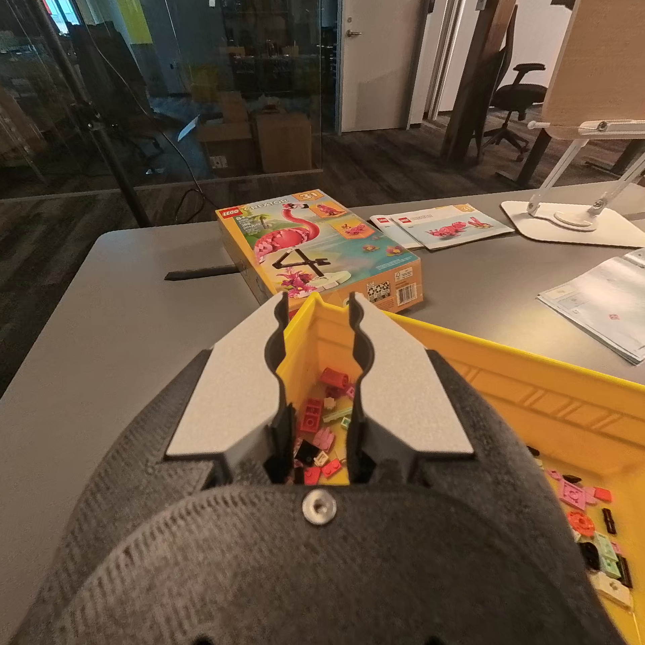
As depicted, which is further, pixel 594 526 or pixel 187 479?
pixel 594 526

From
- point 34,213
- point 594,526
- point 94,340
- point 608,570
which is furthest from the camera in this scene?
point 34,213

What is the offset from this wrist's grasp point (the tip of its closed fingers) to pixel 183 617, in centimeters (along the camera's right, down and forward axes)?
(-2.0, 5.7, -11.4)

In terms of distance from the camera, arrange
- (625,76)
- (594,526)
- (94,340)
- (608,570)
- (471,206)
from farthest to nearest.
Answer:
1. (471,206)
2. (625,76)
3. (94,340)
4. (594,526)
5. (608,570)

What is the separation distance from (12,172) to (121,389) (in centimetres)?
371.1

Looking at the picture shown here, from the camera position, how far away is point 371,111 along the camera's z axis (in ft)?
11.453

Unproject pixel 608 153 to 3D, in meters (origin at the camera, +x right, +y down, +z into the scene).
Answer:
(2.894, -1.708, 2.738)

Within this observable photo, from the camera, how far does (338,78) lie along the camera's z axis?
3.145 metres

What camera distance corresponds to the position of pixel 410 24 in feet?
9.820

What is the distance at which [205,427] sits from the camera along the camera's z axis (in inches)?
2.68

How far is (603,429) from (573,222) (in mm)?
501

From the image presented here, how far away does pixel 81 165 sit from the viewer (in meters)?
2.684

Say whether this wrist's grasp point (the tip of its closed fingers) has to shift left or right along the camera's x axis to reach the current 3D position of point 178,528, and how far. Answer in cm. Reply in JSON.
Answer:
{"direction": "left", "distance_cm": 2.5}

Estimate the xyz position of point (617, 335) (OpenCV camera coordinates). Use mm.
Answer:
(369, 16, 338)

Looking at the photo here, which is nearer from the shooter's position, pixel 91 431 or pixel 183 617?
pixel 183 617

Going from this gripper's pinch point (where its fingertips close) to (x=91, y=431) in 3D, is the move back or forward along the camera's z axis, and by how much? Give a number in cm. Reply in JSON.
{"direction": "forward", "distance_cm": 10.3}

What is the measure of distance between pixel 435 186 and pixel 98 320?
2.651 meters

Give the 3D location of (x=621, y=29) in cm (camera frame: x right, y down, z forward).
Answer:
(38.8, -38.0, 35.1)

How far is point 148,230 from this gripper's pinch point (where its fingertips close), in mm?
506

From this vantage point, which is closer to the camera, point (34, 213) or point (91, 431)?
point (91, 431)

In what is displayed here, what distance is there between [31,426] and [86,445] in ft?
0.213

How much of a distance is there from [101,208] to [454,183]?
2.907m

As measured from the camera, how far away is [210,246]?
0.471 metres

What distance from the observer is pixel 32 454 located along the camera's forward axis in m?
0.241

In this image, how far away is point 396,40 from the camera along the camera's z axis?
306.8 cm

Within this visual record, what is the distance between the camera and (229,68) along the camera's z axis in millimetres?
2946

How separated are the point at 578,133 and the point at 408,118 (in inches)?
159.02
